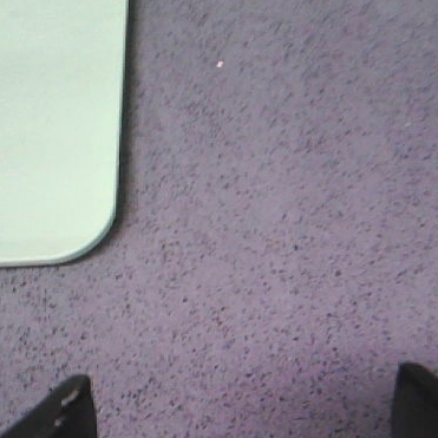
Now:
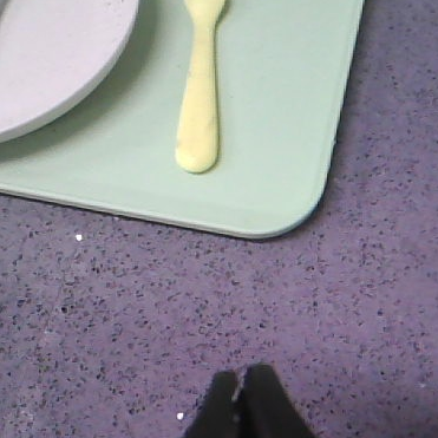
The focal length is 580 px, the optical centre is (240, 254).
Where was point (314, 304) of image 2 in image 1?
[127, 306]
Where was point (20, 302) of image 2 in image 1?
out of view
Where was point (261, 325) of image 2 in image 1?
[82, 337]
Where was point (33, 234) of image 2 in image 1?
out of view
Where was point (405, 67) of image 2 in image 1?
[175, 86]
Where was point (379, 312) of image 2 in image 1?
[184, 299]
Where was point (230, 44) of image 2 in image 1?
[15, 93]
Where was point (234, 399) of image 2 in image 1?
on the gripper
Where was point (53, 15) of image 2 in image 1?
out of view
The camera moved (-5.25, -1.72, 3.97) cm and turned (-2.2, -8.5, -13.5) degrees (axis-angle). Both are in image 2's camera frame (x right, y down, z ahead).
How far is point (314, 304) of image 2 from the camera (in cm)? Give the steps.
In image 1: (127, 306)
Lens distortion: small
With the camera's turn undone = (127, 306) rotated by (2.2, 8.5, 13.5) degrees = (208, 266)
Parallax in x = 208 − 314 = -106 px
Pixels from centre = 208 − 240 = -32 px
Depth = (focal length × move right − pixels from centre × move ahead) / parallax = (580 × (-5.25) − (-32) × 3.97) / (-106) = (-3045 − (-127.04)) / (-106) = -2917.96 / (-106) = 27.5 cm
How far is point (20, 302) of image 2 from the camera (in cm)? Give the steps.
In image 1: out of view, so can't triangulate
Estimated depth ≈ 28.5 cm
